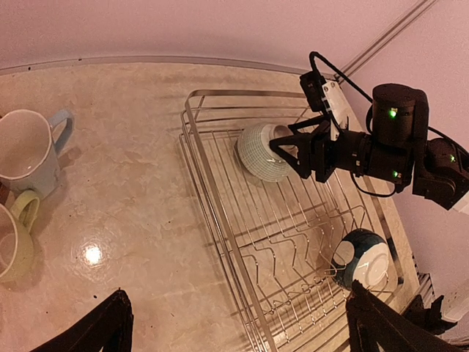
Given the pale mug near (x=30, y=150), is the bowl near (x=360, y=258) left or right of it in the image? right
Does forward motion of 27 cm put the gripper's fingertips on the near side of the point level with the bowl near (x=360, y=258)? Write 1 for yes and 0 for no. 0
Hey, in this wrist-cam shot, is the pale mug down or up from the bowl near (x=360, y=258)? up
